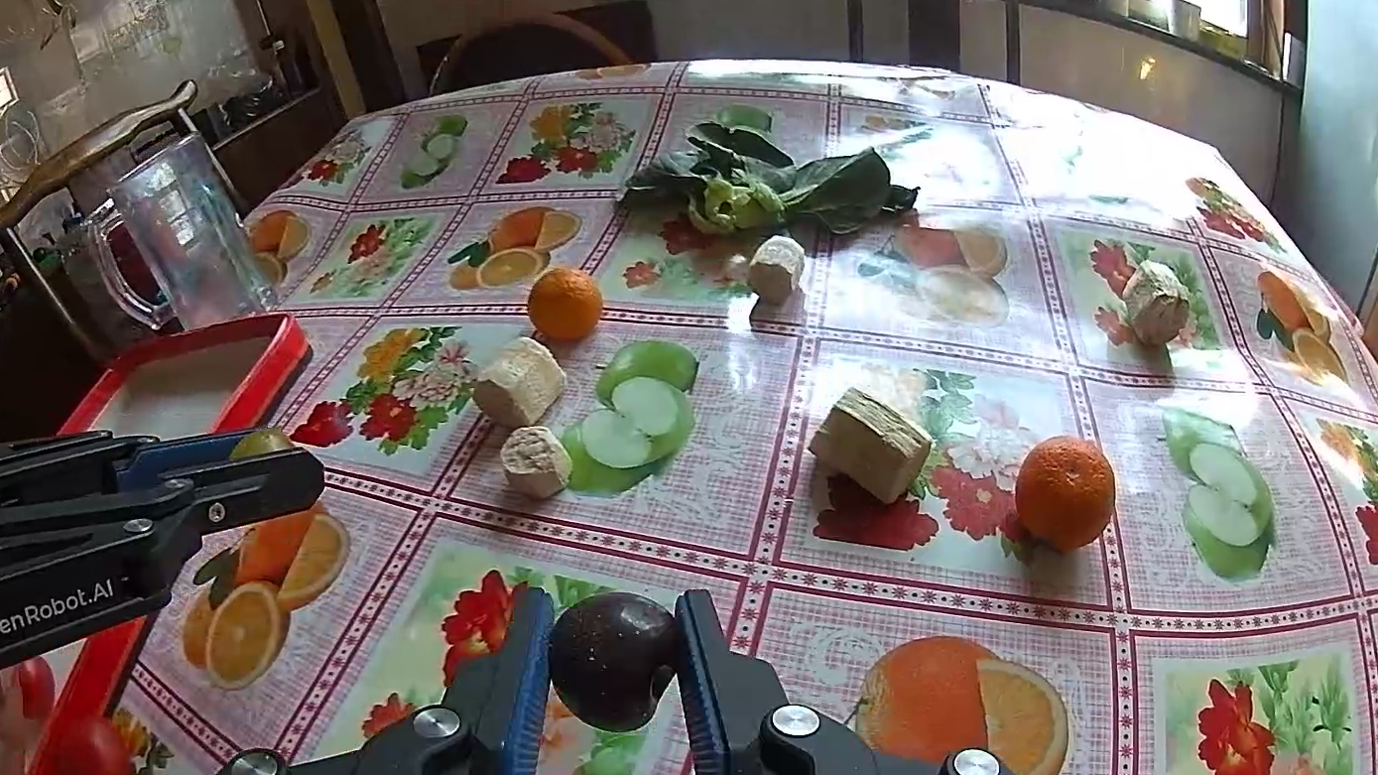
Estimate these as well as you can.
(1) Judging by the image, how wide do you think the dark fruit at (612, 645) is?
Solution: 23 mm
(2) What's the length of the vector from the dark fruit at (612, 645) to the green fruit at (656, 359)?
Solution: 174 mm
(3) hey which is further back, the dark fruit at (612, 645) or the green fruit at (656, 359)
Solution: the green fruit
